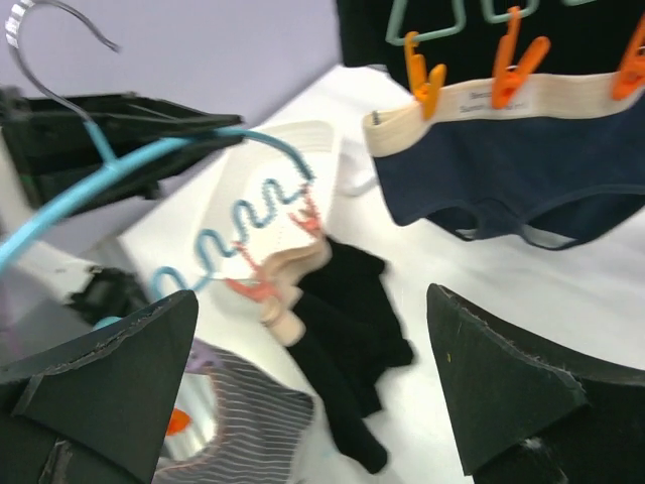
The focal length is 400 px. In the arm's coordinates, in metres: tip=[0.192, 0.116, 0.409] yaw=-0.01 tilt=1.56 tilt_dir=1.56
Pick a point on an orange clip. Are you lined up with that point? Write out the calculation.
Orange clip: pixel (424, 86)
Where the gripper would land, going straight down: (412, 478)
Error right in the image ≈ 0.079 m
Error up in the image ≈ 0.248 m
Image right, in the arm's axes = (cos(yaw), sin(yaw)) = (cos(-0.01), sin(-0.01)) = (1.000, -0.010)
Image up, in the arm's axes = (-sin(yaw), cos(yaw)) = (0.010, 1.000)
Move = error right × image right + error up × image up = 0.079 × (1.000, -0.010) + 0.248 × (0.010, 1.000) = (0.081, 0.247) m
Goal = tip + move = (0.192, 0.116) + (0.081, 0.247) = (0.273, 0.363) m
Length of the move = √(0.081² + 0.247²) = 0.260 m
Lined up (within 0.02 m)? 0.260 ≥ 0.02, so no
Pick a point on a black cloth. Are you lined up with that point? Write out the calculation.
Black cloth: pixel (590, 34)
Where the gripper would land, going straight down: (412, 478)
Error right in the image ≈ 0.222 m
Error up in the image ≈ 0.271 m
Image right, in the arm's axes = (cos(yaw), sin(yaw)) = (cos(-0.01), sin(-0.01)) = (1.000, -0.010)
Image up, in the arm's axes = (-sin(yaw), cos(yaw)) = (0.010, 1.000)
Move = error right × image right + error up × image up = 0.222 × (1.000, -0.010) + 0.271 × (0.010, 1.000) = (0.225, 0.269) m
Goal = tip + move = (0.192, 0.116) + (0.225, 0.269) = (0.417, 0.385) m
Length of the move = √(0.225² + 0.269²) = 0.351 m
Lined up (within 0.02 m)? 0.351 ≥ 0.02, so no
